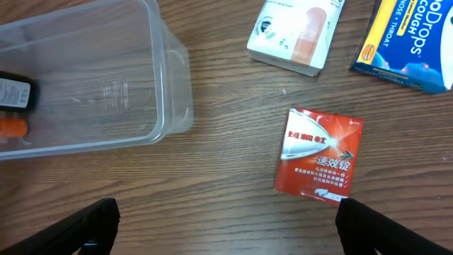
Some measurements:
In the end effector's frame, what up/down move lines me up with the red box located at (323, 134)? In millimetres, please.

29 mm down

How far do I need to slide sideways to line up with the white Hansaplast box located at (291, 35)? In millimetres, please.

65 mm to the right

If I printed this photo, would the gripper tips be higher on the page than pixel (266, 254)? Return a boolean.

True

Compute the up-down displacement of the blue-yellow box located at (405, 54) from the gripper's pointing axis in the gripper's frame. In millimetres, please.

45 mm up

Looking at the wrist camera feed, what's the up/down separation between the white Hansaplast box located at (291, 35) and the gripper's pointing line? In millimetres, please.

59 mm up

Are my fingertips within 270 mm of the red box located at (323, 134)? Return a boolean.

True

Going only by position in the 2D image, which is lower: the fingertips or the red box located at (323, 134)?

The fingertips

